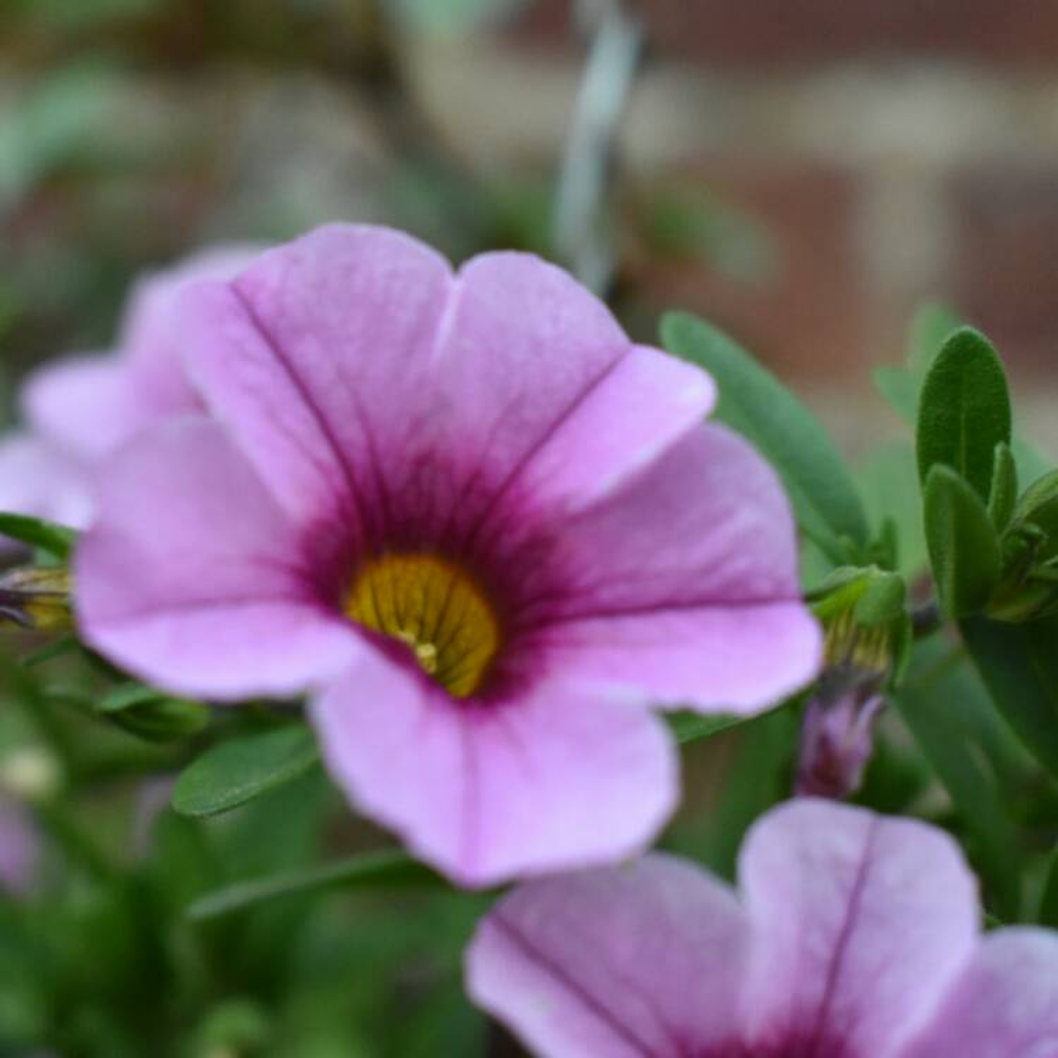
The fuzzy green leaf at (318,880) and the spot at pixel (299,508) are 2.5 cm apart.
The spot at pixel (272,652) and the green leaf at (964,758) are 4.3 cm apart.
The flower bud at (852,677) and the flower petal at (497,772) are 2.0 cm apart.
